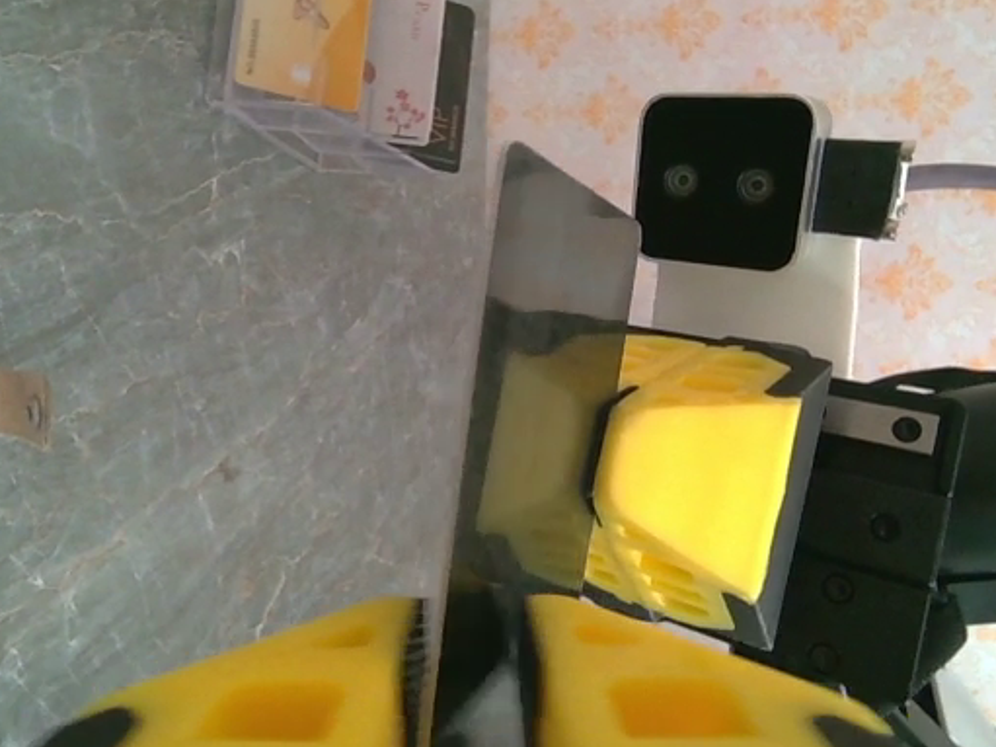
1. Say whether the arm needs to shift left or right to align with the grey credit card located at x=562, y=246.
Right.
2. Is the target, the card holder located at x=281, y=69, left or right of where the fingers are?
Left.
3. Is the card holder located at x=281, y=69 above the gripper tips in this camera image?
Yes.
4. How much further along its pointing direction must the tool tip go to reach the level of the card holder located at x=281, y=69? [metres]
0.277 m.
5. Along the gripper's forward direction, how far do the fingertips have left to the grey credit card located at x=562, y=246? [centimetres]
1.8 cm.
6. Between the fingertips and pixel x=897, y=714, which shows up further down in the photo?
Pixel x=897, y=714.
